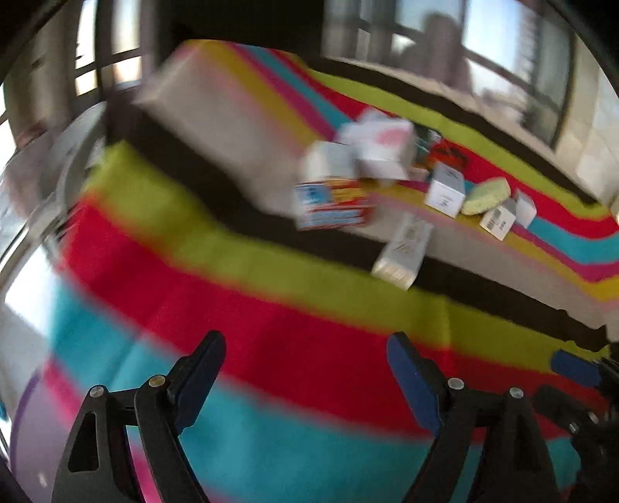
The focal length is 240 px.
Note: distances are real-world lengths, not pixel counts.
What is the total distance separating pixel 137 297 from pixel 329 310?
5.39 inches

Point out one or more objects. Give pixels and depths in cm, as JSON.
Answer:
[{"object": "striped multicolour cloth", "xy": [271, 364], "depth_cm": 12.5}]

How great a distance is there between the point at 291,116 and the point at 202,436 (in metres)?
0.297

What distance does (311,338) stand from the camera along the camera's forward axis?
138 millimetres

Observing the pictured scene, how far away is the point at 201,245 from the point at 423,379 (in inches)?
6.83

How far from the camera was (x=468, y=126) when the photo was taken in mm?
297

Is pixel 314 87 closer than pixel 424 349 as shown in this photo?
No

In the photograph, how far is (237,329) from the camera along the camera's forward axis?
0.452 ft

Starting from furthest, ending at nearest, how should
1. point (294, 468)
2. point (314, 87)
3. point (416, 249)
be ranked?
point (314, 87) → point (416, 249) → point (294, 468)

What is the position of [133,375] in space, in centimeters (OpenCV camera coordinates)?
(-10.6, 6.7, 10.7)

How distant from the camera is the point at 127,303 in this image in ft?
0.444

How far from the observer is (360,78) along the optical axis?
0.323 m

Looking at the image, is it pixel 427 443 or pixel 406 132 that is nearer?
pixel 427 443

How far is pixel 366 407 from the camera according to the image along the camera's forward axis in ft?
0.364

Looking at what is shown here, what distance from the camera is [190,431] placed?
9.3cm

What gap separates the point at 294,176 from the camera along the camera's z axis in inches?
9.01

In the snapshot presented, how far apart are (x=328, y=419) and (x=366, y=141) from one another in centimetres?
24.9

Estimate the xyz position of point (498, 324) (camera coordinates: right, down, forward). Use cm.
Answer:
(16.0, 4.8, 14.6)
